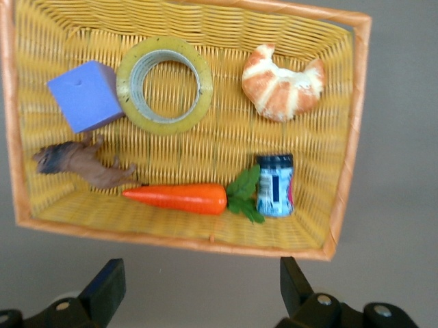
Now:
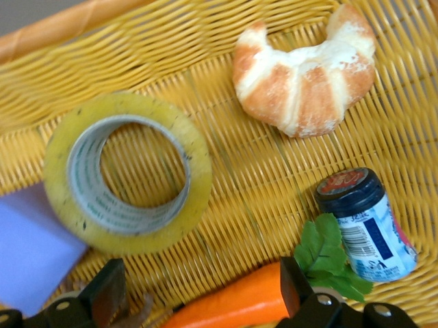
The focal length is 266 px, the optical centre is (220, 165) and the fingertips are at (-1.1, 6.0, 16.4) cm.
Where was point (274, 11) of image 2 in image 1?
[284, 43]
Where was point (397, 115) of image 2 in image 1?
[321, 133]
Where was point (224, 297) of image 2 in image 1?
[176, 188]
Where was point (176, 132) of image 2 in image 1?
[201, 77]
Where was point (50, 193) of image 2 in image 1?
[119, 73]
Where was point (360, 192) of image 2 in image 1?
[279, 159]
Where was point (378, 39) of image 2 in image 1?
[327, 87]
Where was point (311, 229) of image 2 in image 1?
[244, 173]
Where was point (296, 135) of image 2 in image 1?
[262, 114]
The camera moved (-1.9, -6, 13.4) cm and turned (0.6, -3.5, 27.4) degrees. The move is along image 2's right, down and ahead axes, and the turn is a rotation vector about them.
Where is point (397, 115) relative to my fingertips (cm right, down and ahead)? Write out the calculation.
Match in image 1: (321, 133)
Lens distortion: small
With the camera's turn undone = (321, 133) rotated by (-0.6, 3.5, -27.4) degrees = (313, 87)
Disparity in x = 313 − 397 = -84 px
Pixels from centre = 313 − 220 = 93 px
Depth = (focal length × move right − pixels from centre × move ahead) ÷ disparity = (266 × (-1.9) − 93 × 13.4) ÷ (-84) = (-505.4 − 1246.2) ÷ (-84) = -1751.6 ÷ (-84) = 20.9 cm
Right of the camera ≈ 14.1 cm
Down from the camera ≈ -4.0 cm
From the fingertips = (right, down, depth) − fingertips = (14.1, -4.0, 20.9) − (-1.1, 6.0, 16.4) = (15.2, -10.0, 4.5) cm
Between the fingers? no
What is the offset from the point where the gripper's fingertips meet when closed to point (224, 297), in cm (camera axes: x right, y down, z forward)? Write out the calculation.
Match in image 1: (176, 188)
Lens distortion: small
With the camera's turn undone = (176, 188) rotated by (-0.6, 3.5, -27.4) degrees = (208, 204)
Disparity in y = 204 − 297 = -93 px
Pixels from centre = 204 − 165 = 39 px
Depth = (focal length × move down − pixels from centre × move ahead) ÷ disparity = (266 × (-6) − 39 × 13.4) ÷ (-93) = (-1596 − 522.6) ÷ (-93) = -2118.6 ÷ (-93) = 22.8 cm
Right of the camera ≈ 0.3 cm
Down from the camera ≈ 11.5 cm
From the fingertips = (right, down, depth) − fingertips = (0.3, 11.5, 22.8) − (-1.1, 6.0, 16.4) = (1.4, 5.5, 6.4) cm
Between the fingers? no
